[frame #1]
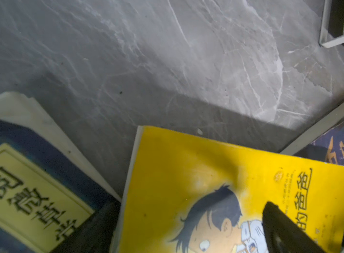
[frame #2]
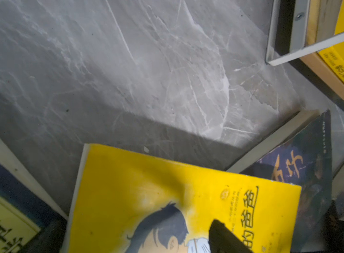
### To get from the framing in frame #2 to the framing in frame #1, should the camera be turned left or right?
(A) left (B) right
(A) left

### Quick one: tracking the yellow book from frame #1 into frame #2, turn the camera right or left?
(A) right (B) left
(B) left

